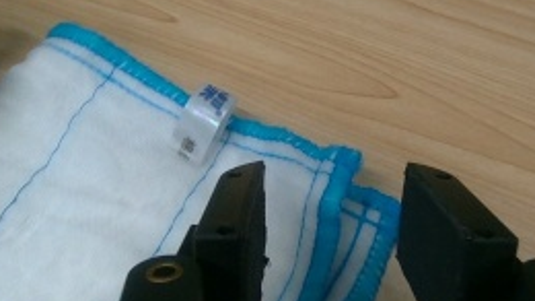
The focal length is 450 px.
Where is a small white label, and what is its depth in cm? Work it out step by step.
Position in the image: (206, 114)
Edges: (185, 156), (219, 89)
Size in pixels = √((219 - 185)² + (156 - 89)²) = 75 px
Physical size ≈ 2.3 cm
Distance from the camera = focal length · physical size / size in pixels = 450 · 2.3 / 75 = 13.8 cm
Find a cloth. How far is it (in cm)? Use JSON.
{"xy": [3, 236], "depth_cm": 12.9}
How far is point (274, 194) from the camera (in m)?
0.126
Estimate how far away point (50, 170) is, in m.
0.136
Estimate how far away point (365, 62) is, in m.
0.173
